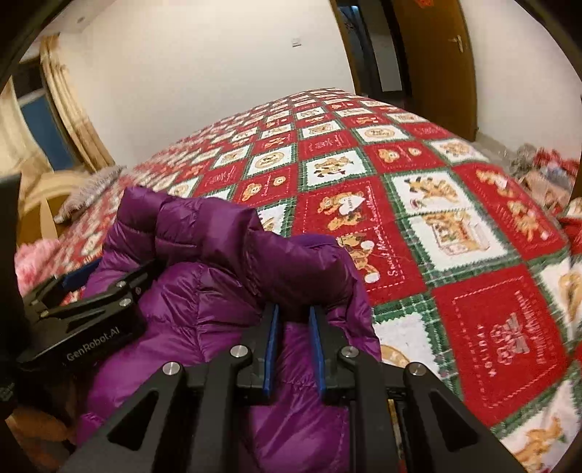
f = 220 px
The camera is separated from the jacket seen at <204, 302> by one hundred twenty-three millimetres.
The spot at <390, 298> sits one hundred forty-two millimetres from the camera.
Measured in 3D, the distance from the spot at <478, 298> to the jacket seen at <204, 302> is one hundred eighty-three millimetres.
In camera coordinates, the spot at <419, 278> has a depth of one hundred forty-four millimetres.
